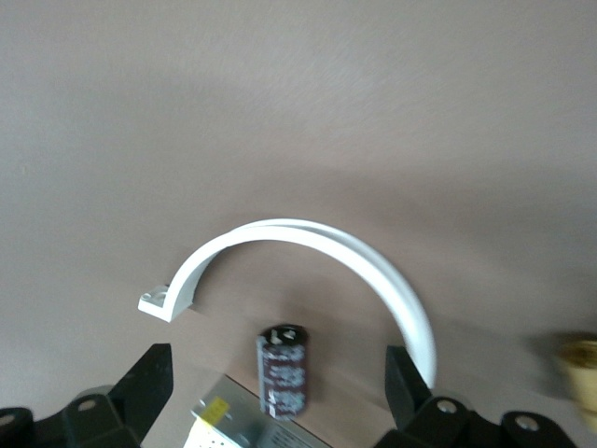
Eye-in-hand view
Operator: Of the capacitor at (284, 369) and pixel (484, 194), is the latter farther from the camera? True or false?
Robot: false
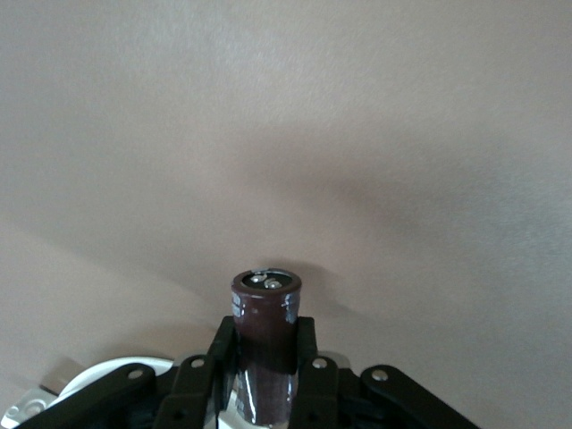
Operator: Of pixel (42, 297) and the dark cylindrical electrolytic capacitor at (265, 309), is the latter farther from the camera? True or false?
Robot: false
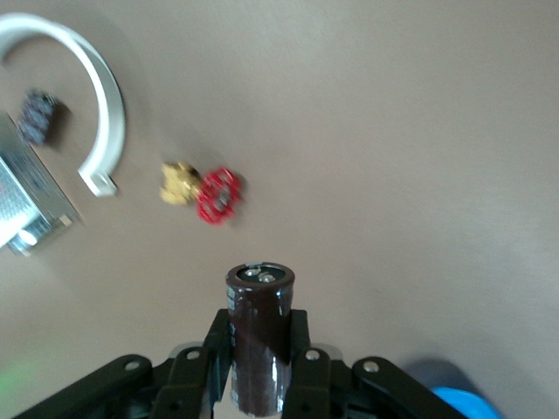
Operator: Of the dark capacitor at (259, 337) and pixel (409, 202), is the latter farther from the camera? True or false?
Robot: true
